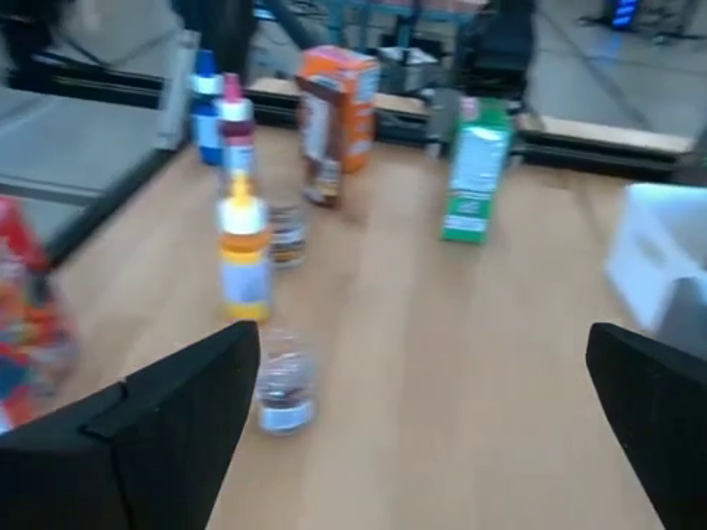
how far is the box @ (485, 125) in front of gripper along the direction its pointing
Approximately 322 millimetres.
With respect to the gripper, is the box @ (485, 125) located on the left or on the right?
Right.
